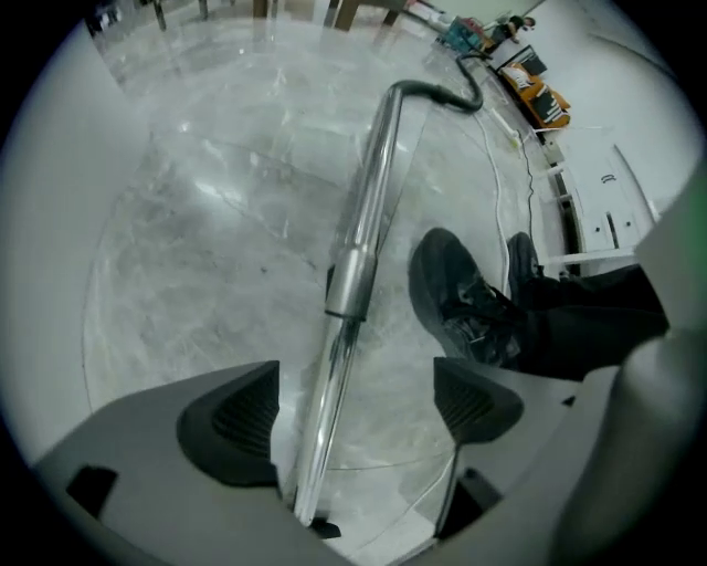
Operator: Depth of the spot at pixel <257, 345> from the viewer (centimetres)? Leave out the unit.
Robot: 16.2
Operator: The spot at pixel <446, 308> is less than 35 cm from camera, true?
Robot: Yes
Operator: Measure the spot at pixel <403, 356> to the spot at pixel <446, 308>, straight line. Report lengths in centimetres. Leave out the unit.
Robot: 8.8
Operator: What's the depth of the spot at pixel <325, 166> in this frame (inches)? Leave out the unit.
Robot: 7.6
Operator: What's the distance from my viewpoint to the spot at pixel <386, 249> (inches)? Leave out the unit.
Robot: 8.4
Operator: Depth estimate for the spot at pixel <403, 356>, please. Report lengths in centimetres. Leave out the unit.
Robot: 21.4
